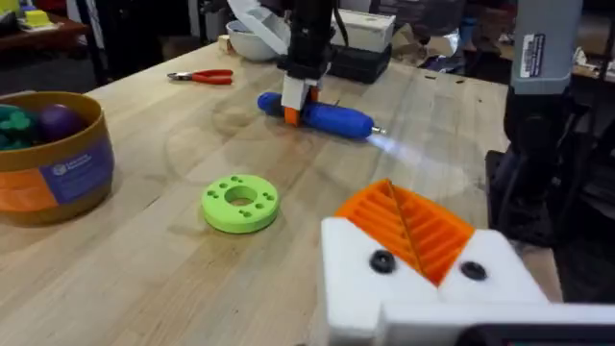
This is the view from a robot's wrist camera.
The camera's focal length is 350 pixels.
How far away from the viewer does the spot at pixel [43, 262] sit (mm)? The spot at pixel [43, 262] sits about 336 mm away.
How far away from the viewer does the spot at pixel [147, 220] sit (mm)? The spot at pixel [147, 220] sits about 393 mm away.
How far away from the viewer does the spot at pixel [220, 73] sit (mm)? The spot at pixel [220, 73] sits about 759 mm away.
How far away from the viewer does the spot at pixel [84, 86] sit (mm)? The spot at pixel [84, 86] sits about 2658 mm away.
